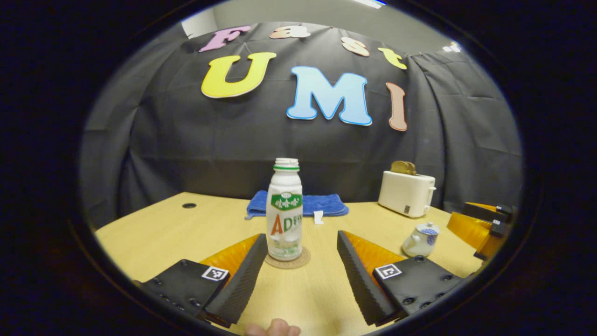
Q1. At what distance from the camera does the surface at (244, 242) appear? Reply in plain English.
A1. Roughly 0.116 m.

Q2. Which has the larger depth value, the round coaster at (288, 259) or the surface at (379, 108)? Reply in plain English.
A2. I think the surface at (379, 108).

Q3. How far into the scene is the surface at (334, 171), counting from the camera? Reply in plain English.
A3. About 0.575 m from the camera.

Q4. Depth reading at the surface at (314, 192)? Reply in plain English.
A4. Looks like 0.585 m.

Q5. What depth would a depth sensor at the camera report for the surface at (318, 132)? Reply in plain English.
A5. That's 0.548 m.

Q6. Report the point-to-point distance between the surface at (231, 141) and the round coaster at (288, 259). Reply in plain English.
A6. approx 0.481 m

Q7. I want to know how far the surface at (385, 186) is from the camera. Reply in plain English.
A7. I'd estimate 0.516 m.

